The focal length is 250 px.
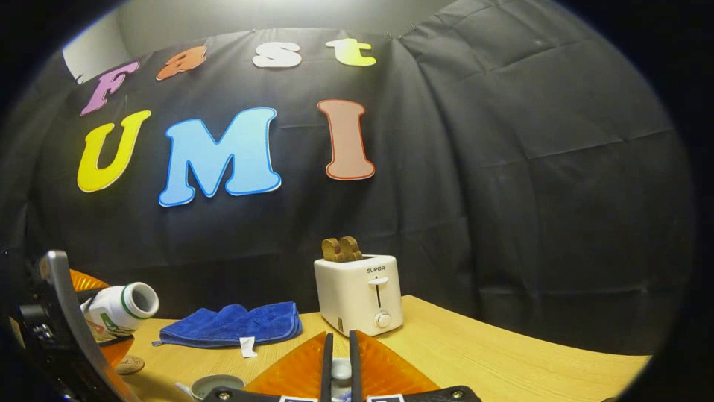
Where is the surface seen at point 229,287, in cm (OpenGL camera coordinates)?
(-34.9, -26.4, -55.0)

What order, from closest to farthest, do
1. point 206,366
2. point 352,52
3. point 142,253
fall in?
point 206,366 < point 142,253 < point 352,52

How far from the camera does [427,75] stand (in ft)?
2.811

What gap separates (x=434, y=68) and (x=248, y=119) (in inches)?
29.96

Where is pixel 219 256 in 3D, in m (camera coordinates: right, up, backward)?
(-0.376, -0.163, -0.561)

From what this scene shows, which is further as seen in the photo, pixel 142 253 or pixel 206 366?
pixel 142 253

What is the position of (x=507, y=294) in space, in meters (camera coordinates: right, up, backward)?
(0.399, -0.252, -0.482)

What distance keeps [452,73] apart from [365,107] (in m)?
0.381

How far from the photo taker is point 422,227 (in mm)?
749

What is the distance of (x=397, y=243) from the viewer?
0.765m

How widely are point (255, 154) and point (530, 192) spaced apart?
30.18 inches

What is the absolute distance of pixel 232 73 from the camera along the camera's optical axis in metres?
0.737

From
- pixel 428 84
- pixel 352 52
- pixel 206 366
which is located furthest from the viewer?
pixel 352 52

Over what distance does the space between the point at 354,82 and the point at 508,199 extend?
776mm

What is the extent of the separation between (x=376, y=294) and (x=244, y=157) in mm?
565

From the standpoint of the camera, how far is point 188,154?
59.1cm

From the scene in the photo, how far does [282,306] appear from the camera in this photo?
0.520 m

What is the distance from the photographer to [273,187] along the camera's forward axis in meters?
0.662

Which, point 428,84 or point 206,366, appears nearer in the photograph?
point 206,366

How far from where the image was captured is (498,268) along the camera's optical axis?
1.731 ft

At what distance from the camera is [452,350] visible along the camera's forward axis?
279 millimetres

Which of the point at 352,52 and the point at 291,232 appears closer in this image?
the point at 291,232

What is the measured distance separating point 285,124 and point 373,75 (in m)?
0.526
